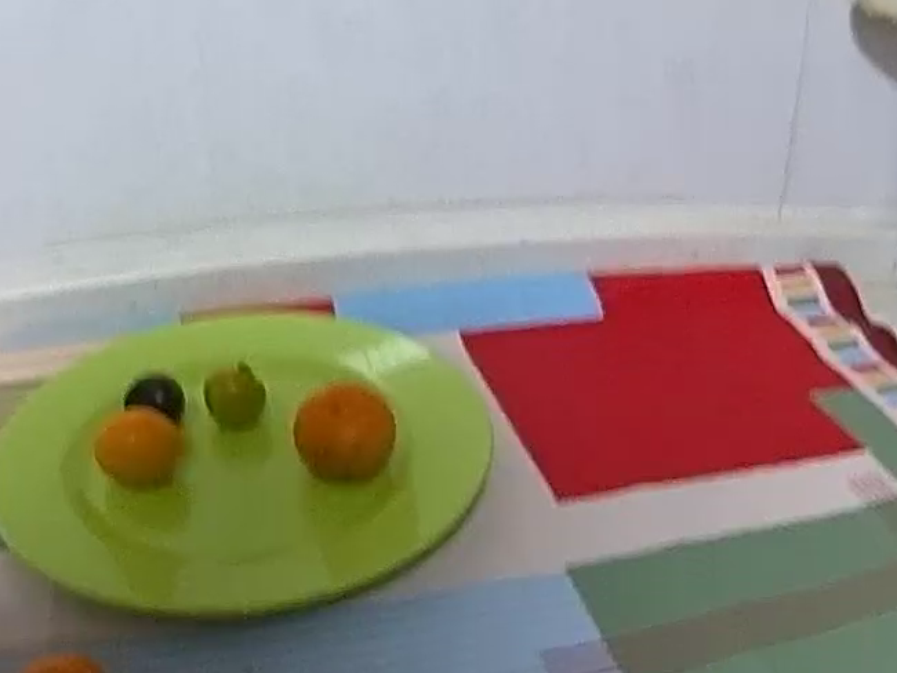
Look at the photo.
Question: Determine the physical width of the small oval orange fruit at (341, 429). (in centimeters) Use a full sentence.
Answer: A grasp on the small oval orange fruit at (341, 429) requires a jaw opening of about 4.2 centimeters.

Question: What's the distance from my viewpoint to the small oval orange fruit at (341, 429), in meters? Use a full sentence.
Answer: The range from the camera to the small oval orange fruit at (341, 429) is 0.340 meters.

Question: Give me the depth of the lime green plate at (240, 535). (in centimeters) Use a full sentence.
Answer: In camera coordinates, the lime green plate at (240, 535) has a depth of 33.0 centimeters.

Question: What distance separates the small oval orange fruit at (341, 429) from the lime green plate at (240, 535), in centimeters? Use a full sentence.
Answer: The distance from the small oval orange fruit at (341, 429) to the lime green plate at (240, 535) is 5.8 centimeters.

